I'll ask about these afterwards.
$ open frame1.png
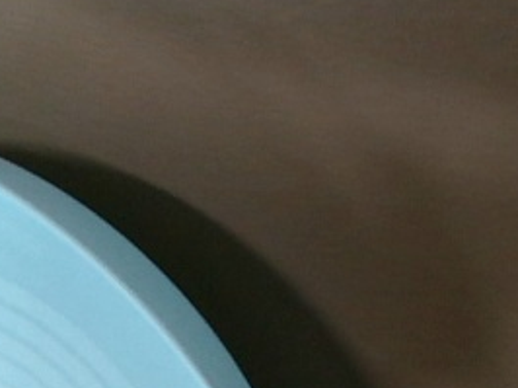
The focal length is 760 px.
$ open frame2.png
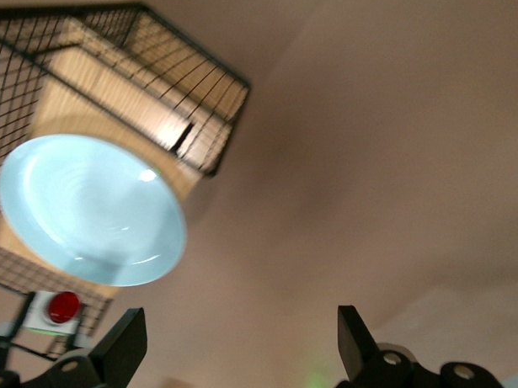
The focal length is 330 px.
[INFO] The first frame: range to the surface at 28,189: 14.1 centimetres
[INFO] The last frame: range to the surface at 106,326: 73.0 centimetres
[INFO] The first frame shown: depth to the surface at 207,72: 13.7 centimetres
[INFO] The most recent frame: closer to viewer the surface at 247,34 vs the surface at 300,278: The surface at 247,34
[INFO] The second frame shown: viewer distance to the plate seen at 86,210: 34.4 centimetres
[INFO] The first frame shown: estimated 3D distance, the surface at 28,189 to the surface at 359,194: 5.9 centimetres
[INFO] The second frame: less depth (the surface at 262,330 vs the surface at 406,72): The surface at 406,72
